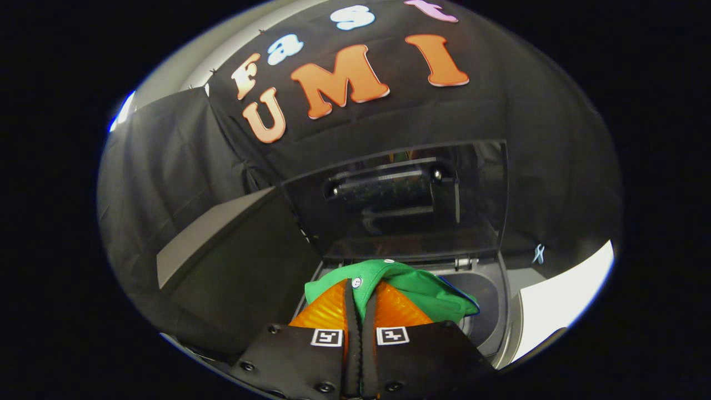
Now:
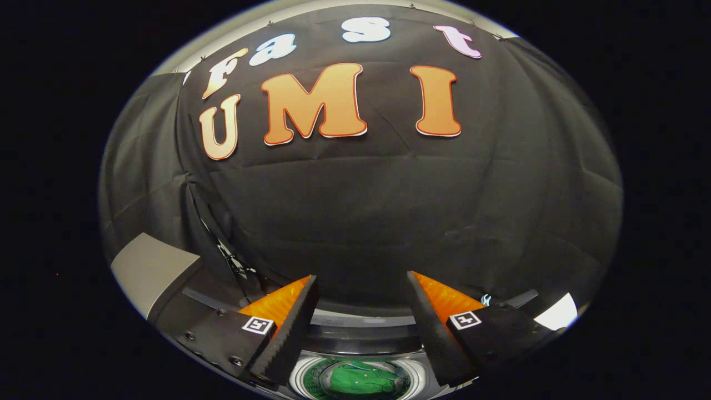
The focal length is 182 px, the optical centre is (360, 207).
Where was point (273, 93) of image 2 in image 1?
[303, 80]
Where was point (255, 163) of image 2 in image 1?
[305, 135]
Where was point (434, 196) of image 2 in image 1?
[464, 136]
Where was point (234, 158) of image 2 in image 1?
[286, 136]
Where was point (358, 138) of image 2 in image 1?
[384, 98]
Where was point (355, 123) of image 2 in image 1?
[378, 87]
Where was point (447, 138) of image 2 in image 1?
[459, 86]
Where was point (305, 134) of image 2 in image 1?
[341, 103]
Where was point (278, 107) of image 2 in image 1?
[312, 89]
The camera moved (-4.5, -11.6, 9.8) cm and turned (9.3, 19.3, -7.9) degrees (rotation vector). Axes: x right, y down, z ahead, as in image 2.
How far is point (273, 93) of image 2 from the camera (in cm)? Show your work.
Match in image 1: (303, 80)
Lens distortion: too large to triangulate
Estimated depth ≈ 48.7 cm
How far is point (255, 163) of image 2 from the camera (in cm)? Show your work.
Match in image 1: (305, 135)
Lens distortion: too large to triangulate
Estimated depth ≈ 62.4 cm
